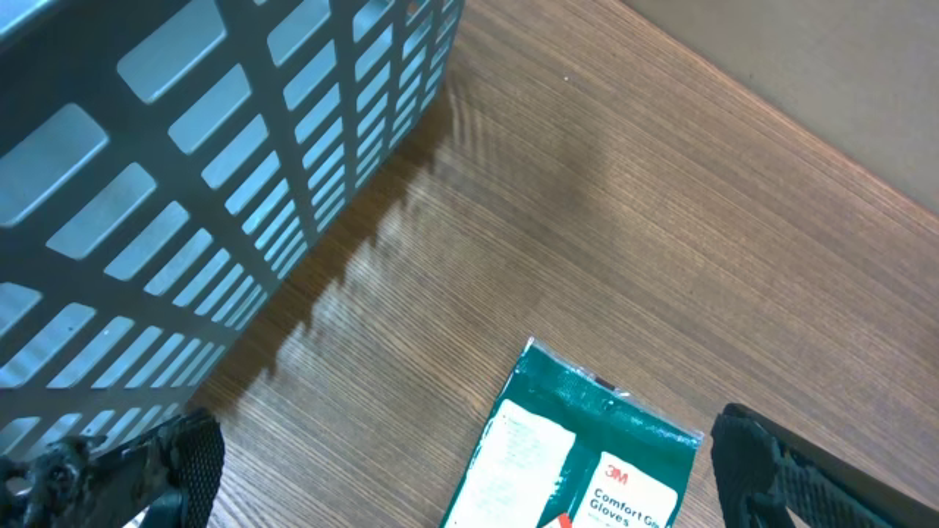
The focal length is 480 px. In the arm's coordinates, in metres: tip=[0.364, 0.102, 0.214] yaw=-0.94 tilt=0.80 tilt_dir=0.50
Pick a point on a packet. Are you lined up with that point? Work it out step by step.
Packet: at (581, 461)
Spot straight below the gripper: (423, 429)
Offset right in the image ≈ 0.102 m
Offset up in the image ≈ -0.019 m
Image right, in the arm's axes = (cos(yaw), sin(yaw)) = (cos(-0.94), sin(-0.94)) = (0.590, -0.808)
Image up, in the arm's axes = (-sin(yaw), cos(yaw)) = (0.808, 0.590)
Move = offset right × image right + offset up × image up = 0.102 × (0.590, -0.808) + (-0.019) × (0.808, 0.590) = (0.045, -0.094) m
New position = tip + move = (0.364, 0.102) + (0.045, -0.094) = (0.409, 0.008) m
Length of the move = √(0.045² + (-0.094)²) = 0.104 m
Lined up (within 0.02 m)? 0.104 ≥ 0.02, so no
